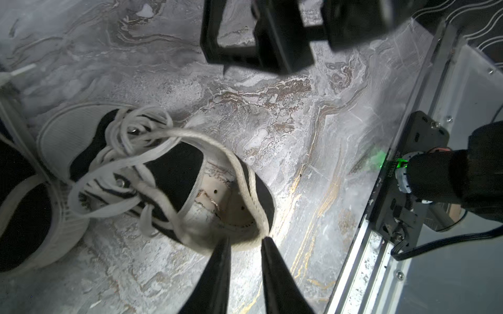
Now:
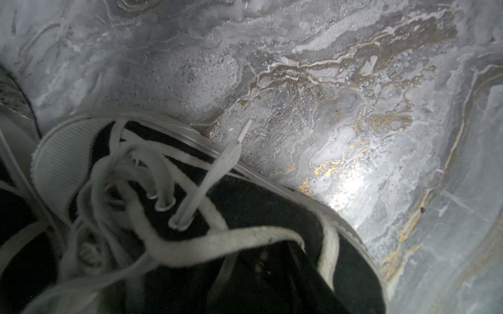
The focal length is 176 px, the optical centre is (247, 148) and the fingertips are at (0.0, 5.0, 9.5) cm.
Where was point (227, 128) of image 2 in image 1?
[192, 124]
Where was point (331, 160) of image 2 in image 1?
[254, 147]
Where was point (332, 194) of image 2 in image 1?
[255, 167]
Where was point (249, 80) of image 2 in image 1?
[208, 97]
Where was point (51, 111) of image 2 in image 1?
[40, 100]
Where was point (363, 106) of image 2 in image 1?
[271, 119]
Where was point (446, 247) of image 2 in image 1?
[312, 195]
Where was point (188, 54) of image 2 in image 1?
[169, 76]
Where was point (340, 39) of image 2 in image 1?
[259, 82]
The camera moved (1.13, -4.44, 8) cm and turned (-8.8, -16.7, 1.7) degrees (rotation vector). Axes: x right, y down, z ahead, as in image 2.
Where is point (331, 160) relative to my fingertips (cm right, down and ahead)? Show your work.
Same point in image 1: (254, 147)
Lens distortion: small
Without the rotation = (254, 147) rotated by (8.8, 16.7, -1.7) degrees = (308, 118)
Shift in y = 118 - 160 = -42 px
Pixels from centre = 118 - 148 = -30 px
Depth = (focal length × move down - pixels from centre × move ahead) / shift = (176 × (-4.44) - (-30) × 8) / (-42) = (-781.44 - (-240)) / (-42) = -541.44 / (-42) = 12.9 cm
Right of the camera = (x - centre x) × depth / focal length = (331 - 247) × 12.9 / 176 = 6.2 cm
Down from the camera = (y - centre y) × depth / focal length = (160 - 148) × 12.9 / 176 = 0.9 cm
Offset = (right, down, depth) - fingertips = (6.2, 0.9, 12.9) - (0.0, 5.0, 9.5) = (6.2, -4.1, 3.4) cm
Between the fingers? no
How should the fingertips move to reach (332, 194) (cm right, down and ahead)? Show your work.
Same point in image 1: (255, 167)
Lens distortion: small
Without the rotation = (255, 167) rotated by (8.8, 16.7, -1.7) degrees = (309, 139)
Shift in y = 139 - 194 = -55 px
Pixels from centre = 139 - 148 = -9 px
Depth = (focal length × move down - pixels from centre × move ahead) / shift = (176 × (-4.44) - (-9) × 8) / (-55) = (-781.44 - (-72)) / (-55) = -709.44 / (-55) = 12.9 cm
Right of the camera ≈ 6.2 cm
Down from the camera ≈ 3.2 cm
Offset = (right, down, depth) - fingertips = (6.2, 3.2, 12.9) - (0.0, 5.0, 9.5) = (6.2, -1.8, 3.4) cm
Between the fingers? no
